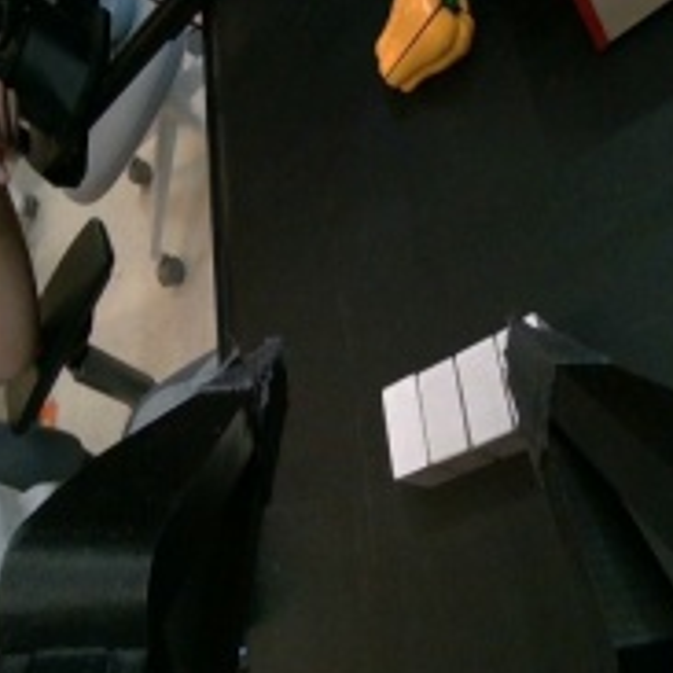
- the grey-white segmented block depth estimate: 28.5 cm
